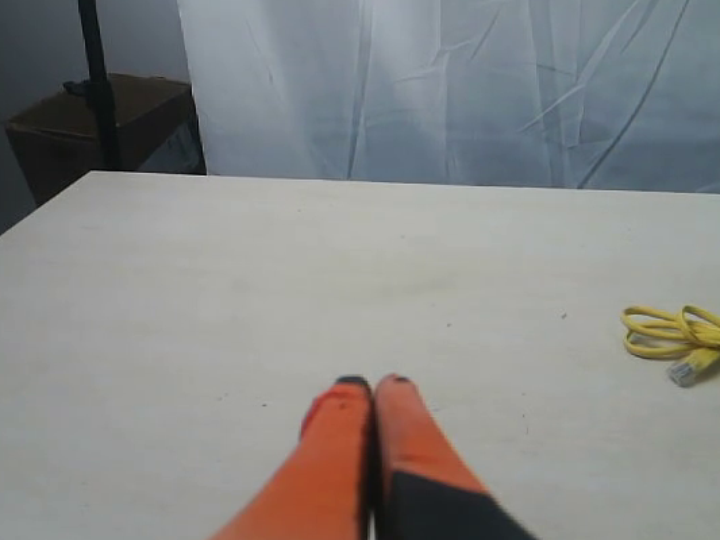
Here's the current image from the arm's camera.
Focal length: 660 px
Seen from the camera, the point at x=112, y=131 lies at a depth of 84 cm.
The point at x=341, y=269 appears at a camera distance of 55 cm.
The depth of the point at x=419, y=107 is 78 cm.
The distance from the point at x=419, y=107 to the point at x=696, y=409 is 49 cm.
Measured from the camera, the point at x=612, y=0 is 69 cm away.
